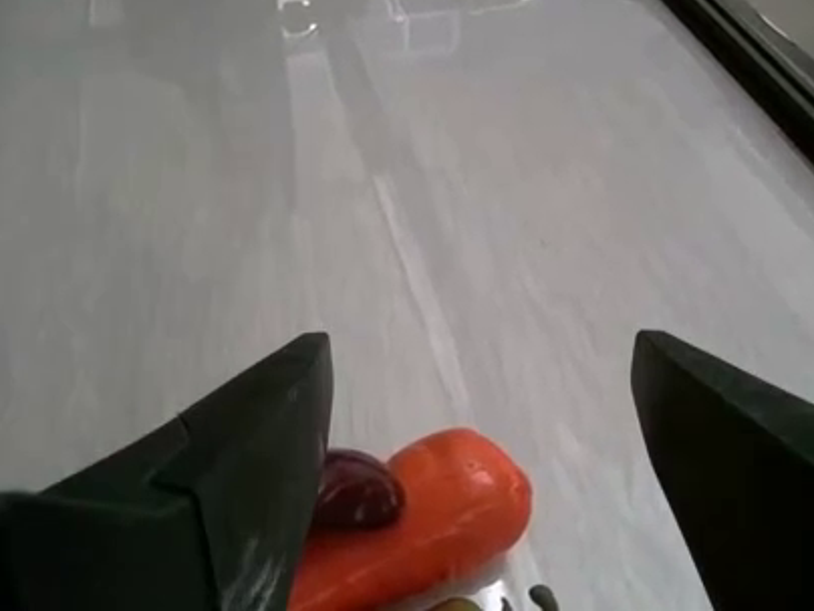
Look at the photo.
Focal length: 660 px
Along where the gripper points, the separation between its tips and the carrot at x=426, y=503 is 6.0cm.
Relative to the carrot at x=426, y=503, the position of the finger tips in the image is higher.
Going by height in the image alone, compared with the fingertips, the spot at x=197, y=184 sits higher.
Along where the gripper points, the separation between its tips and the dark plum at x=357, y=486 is 5.3cm.
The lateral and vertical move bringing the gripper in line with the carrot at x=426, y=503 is 1.0cm to the left and 8.1cm down.
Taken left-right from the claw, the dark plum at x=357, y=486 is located 2.9cm to the left.
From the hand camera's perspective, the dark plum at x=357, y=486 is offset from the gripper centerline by 6.9cm down.
